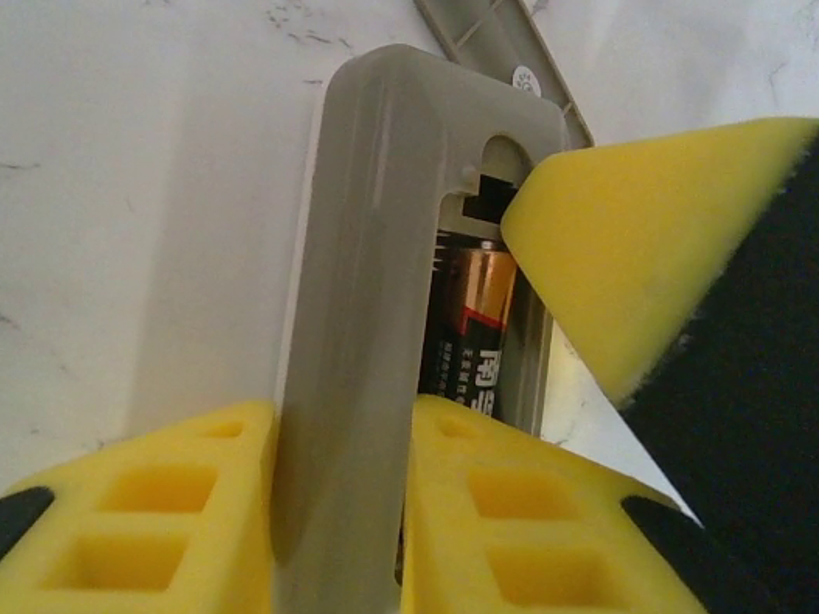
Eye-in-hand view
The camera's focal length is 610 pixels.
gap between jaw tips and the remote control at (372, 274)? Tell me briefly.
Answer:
Around 27 mm to the remote control at (372, 274).
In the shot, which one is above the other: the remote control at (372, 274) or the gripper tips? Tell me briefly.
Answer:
In the shot, the remote control at (372, 274) is above the gripper tips.
